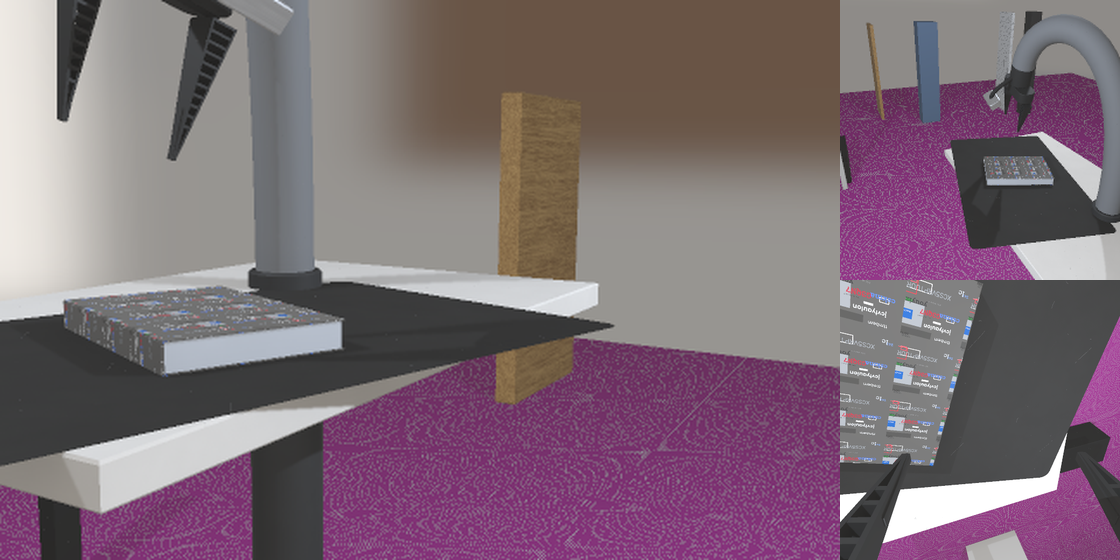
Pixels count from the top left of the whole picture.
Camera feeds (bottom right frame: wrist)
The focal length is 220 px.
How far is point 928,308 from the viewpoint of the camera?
21.1 cm

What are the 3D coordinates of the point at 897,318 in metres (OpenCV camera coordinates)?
(-0.077, -0.095, 0.208)

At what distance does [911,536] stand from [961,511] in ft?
5.77

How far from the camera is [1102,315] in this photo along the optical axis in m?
0.30

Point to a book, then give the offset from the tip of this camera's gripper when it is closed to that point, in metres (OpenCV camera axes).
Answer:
(875, 365), offset (-0.113, -0.077, 0.088)

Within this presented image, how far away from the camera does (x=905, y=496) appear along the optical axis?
365 millimetres

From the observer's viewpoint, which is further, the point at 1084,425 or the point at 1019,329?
the point at 1084,425

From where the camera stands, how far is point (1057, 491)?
7.139ft

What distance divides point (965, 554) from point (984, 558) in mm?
283

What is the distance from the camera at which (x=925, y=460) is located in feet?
1.00

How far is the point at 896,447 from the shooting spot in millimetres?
281

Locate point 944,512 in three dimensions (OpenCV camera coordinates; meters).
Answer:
(-0.066, 0.173, 0.416)

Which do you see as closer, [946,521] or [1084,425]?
[946,521]

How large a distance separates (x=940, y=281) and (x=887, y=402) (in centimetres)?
13.2

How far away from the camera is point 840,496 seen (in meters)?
0.33

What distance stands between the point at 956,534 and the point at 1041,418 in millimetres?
2037

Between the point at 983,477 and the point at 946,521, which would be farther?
the point at 946,521

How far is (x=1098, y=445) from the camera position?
1.61 metres
